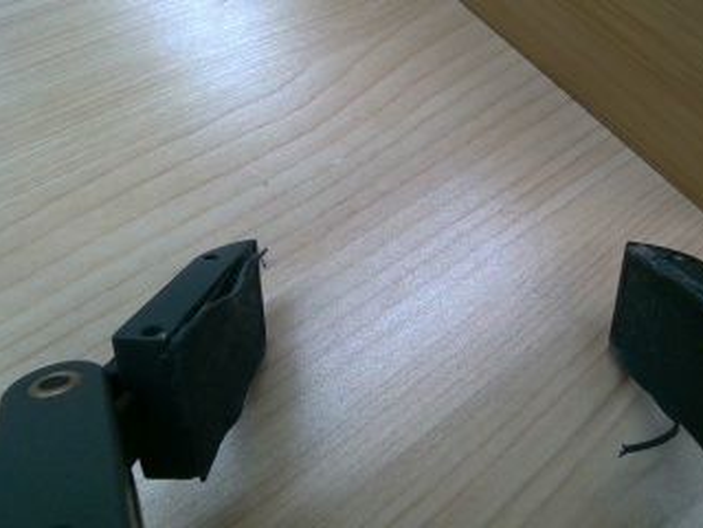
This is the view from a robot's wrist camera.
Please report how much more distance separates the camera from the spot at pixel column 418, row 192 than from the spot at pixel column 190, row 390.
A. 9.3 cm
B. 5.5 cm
B
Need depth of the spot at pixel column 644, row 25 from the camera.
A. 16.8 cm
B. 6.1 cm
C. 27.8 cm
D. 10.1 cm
D
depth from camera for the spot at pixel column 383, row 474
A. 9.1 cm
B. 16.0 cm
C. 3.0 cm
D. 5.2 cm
A
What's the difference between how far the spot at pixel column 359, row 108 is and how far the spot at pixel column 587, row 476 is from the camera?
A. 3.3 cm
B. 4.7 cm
B
